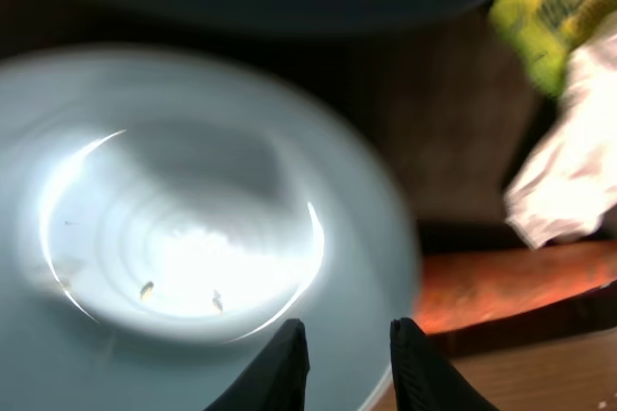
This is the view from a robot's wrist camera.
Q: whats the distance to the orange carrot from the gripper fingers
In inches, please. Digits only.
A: 2.5
